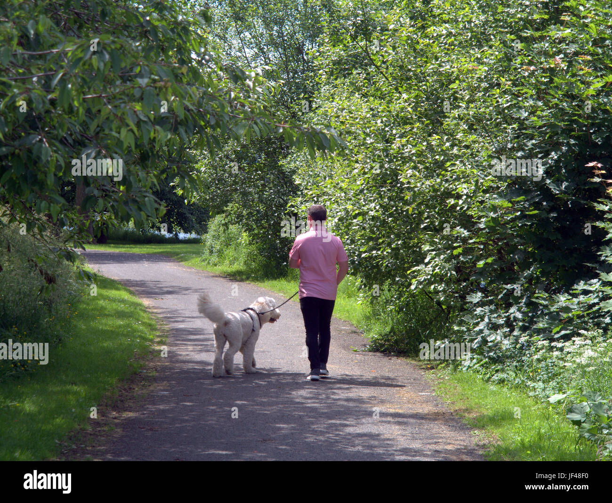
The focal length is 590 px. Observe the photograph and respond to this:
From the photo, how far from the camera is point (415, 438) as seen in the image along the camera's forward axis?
5.44 metres

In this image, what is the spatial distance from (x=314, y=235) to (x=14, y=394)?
391cm

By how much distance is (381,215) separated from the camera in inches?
367

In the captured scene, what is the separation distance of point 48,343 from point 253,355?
2.69 metres

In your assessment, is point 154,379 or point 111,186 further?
point 154,379

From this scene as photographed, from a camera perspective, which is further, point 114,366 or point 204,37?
point 114,366

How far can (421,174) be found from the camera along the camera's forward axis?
8.57 metres

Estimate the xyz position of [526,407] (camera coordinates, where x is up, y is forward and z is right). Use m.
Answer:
(-1.58, 6.02, 2.24)

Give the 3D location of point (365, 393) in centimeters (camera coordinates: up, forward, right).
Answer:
(-170, 712, 72)

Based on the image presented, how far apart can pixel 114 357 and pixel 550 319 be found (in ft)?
18.9

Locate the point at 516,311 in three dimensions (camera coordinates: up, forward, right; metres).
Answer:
(-0.74, 7.28, 2.59)

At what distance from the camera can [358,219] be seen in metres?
9.50

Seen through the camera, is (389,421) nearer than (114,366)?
Yes

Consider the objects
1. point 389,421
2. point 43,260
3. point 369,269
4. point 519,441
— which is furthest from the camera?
point 369,269

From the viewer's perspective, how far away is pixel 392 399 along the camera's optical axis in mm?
6875

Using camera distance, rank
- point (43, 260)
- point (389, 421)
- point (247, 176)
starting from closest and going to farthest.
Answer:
point (389, 421) → point (43, 260) → point (247, 176)

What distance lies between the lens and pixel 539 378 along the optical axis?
638 cm

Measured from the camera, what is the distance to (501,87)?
8023 mm

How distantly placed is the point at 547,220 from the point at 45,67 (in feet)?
18.8

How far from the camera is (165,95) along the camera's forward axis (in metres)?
4.20

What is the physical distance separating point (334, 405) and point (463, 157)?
379 cm

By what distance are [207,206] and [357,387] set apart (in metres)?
16.2

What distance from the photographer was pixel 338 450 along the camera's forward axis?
502 cm
